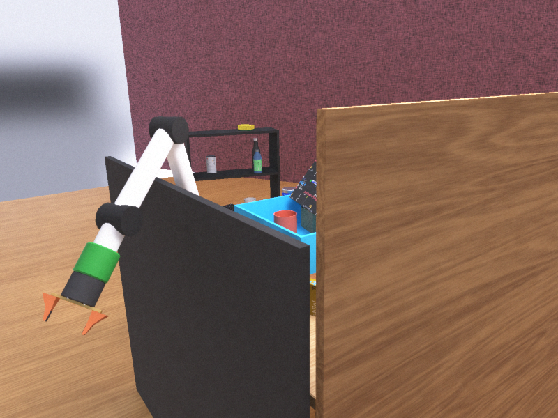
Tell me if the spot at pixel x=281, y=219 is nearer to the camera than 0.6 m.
no
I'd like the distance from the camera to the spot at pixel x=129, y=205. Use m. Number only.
0.91
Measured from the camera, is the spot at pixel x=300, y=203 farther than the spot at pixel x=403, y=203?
yes
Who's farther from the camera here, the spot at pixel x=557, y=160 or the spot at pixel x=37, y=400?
spot at pixel x=37, y=400
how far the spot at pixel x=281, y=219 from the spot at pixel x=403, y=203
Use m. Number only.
0.75
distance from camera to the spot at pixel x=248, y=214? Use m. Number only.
1.42
